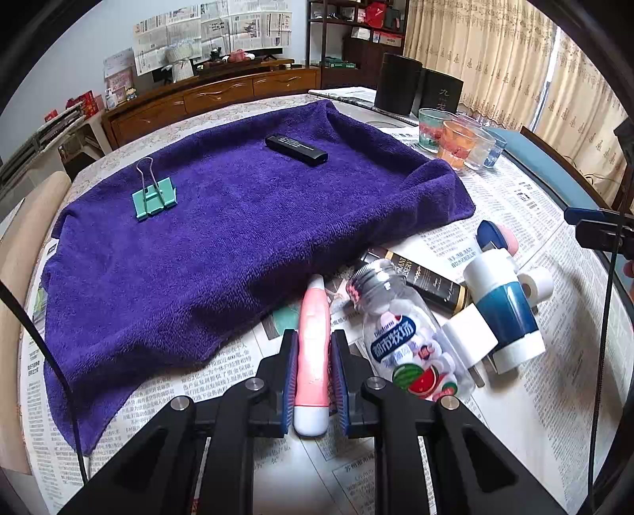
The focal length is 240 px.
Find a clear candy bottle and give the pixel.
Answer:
(403,337)

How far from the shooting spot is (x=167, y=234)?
0.166 m

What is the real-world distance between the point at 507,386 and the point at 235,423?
0.157 m

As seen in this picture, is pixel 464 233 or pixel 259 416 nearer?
pixel 259 416

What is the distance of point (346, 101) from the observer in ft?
1.279

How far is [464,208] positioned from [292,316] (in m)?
0.190

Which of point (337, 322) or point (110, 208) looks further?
point (110, 208)

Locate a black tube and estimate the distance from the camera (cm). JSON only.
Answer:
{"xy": [424, 277], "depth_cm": 14.2}

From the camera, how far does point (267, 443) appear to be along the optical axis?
0.315 feet

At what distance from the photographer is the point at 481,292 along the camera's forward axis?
12.2 centimetres

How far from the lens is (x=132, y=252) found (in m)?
0.155

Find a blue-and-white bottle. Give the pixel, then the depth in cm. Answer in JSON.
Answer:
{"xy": [503, 309], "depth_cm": 10.7}

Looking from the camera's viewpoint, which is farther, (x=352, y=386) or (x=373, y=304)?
(x=373, y=304)

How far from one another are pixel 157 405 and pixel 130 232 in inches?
5.85

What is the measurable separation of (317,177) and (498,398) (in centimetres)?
22.4

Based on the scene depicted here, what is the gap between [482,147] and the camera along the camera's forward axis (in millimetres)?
227

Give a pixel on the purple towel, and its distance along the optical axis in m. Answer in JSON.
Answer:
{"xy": [237, 221], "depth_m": 0.173}

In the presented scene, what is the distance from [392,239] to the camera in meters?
0.163

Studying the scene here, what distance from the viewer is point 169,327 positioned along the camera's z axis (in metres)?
0.094

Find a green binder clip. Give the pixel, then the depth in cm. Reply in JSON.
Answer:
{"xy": [155, 197], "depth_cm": 17.7}

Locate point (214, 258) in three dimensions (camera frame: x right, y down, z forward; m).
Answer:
(-0.066, -0.012, 0.153)

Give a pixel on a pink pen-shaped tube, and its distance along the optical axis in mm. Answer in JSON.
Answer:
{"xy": [312, 312], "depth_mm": 123}

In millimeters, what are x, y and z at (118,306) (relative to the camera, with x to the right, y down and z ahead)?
(-135, 21, 128)
